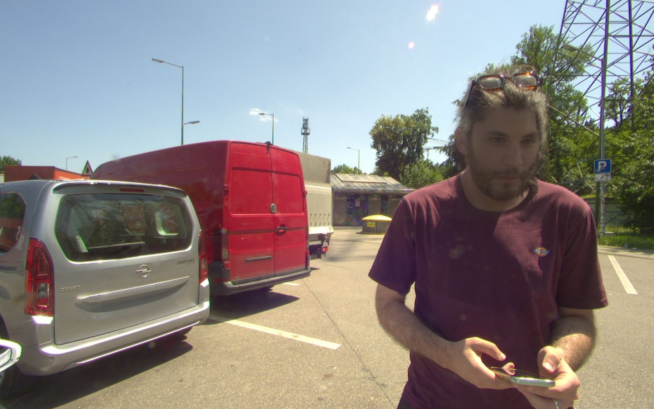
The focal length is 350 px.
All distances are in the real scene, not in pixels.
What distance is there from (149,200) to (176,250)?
557 mm

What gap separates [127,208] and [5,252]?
927 millimetres

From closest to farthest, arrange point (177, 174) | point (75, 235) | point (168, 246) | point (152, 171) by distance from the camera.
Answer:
point (75, 235) < point (168, 246) < point (177, 174) < point (152, 171)

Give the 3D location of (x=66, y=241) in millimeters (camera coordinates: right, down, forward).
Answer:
(-2152, 284, 2787)

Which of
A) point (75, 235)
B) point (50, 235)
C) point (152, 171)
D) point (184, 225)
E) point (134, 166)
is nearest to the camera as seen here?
point (50, 235)

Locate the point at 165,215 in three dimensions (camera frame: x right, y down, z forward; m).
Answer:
(-1.74, 0.11, 3.58)

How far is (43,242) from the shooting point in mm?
2707

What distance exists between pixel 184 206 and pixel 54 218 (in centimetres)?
121

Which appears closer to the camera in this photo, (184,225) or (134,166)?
(184,225)

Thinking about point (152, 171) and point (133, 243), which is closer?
point (133, 243)

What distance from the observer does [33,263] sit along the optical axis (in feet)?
8.56

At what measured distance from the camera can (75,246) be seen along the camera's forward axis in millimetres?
2937

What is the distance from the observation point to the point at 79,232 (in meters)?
3.05

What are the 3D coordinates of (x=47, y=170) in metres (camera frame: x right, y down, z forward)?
(-17.11, -1.92, 20.66)

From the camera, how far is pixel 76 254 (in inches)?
111

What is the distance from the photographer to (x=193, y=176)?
5.29 metres

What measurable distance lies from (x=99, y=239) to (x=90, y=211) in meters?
0.25

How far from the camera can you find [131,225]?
10.6 ft

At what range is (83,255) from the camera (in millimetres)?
2884

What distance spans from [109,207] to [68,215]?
34 centimetres

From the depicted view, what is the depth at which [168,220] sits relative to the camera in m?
3.67

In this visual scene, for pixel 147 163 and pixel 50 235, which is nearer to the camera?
pixel 50 235

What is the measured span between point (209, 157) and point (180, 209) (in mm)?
1465
